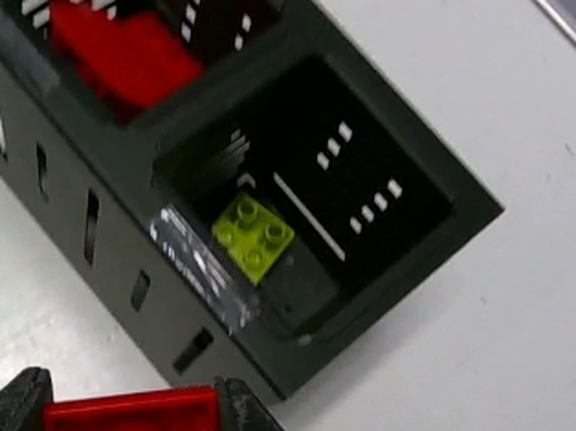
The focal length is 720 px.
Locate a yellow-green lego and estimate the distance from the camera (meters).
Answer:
(254, 237), 0.332 meters

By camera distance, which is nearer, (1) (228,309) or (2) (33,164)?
(1) (228,309)

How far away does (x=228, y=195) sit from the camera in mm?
341

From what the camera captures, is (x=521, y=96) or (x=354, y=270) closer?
(x=354, y=270)

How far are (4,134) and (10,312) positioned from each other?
0.090 m

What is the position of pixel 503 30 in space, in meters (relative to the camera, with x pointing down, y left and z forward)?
(-0.108, -0.126, 0.475)

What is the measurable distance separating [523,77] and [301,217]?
195 millimetres

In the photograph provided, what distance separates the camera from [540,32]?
0.482m

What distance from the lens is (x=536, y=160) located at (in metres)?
0.447

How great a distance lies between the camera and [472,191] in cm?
26.6

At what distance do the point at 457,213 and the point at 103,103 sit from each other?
0.126 meters

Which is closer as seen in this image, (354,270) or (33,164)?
(33,164)

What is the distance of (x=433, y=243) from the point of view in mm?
255

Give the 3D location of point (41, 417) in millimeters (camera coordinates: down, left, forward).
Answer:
(35, 43, 118)

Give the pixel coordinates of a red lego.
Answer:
(121,48)

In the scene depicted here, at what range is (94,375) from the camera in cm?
32.9

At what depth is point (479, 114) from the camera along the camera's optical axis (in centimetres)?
44.8

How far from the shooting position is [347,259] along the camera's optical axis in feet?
1.106

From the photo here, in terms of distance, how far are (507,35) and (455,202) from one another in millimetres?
245
